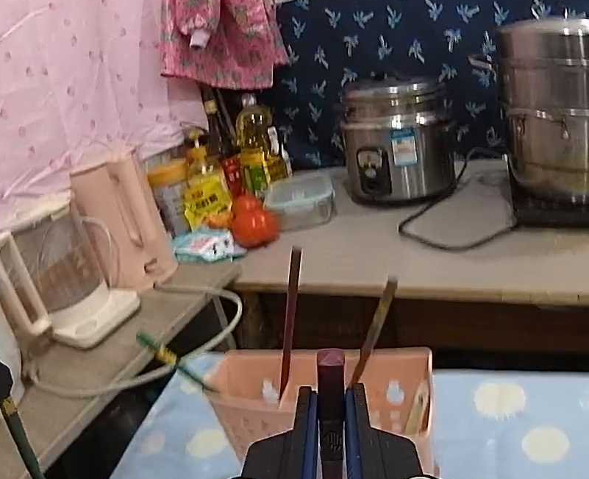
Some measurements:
> For this photo, is the yellow packet @ column 207, row 195 or the dark maroon chopstick @ column 332, row 369 closer to the camera?
the dark maroon chopstick
> How far would I have to move to get from the yellow packet @ column 207, row 195 to the dark maroon chopstick @ column 332, row 369 in a straight line? No need to be exact.
92cm
> Estimate the camera's range to pixel column 460, row 121. No need to be exact.
110cm
> Compared with pixel column 341, row 85, is pixel column 343, row 260 closer to the camera?
yes
> In terms of distance from the camera, does pixel column 8, row 45 exceed pixel column 487, row 50?
no
> Pixel column 129, row 302 closer than 50cm to the lens?
no
